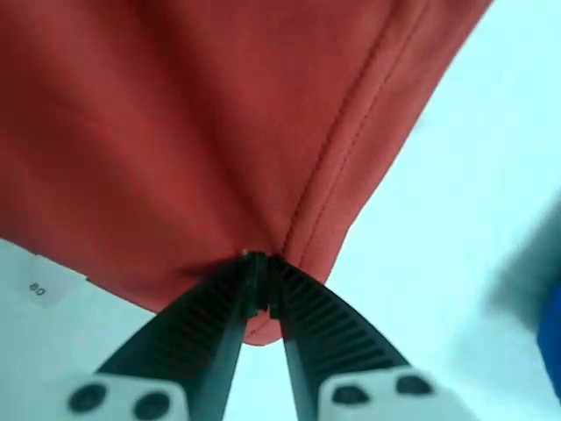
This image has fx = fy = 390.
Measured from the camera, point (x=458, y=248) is 14.0 cm away.
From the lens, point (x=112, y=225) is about 12.6 cm away.
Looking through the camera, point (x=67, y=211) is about 12.4 cm away.
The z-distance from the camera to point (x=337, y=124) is 12.2 cm.
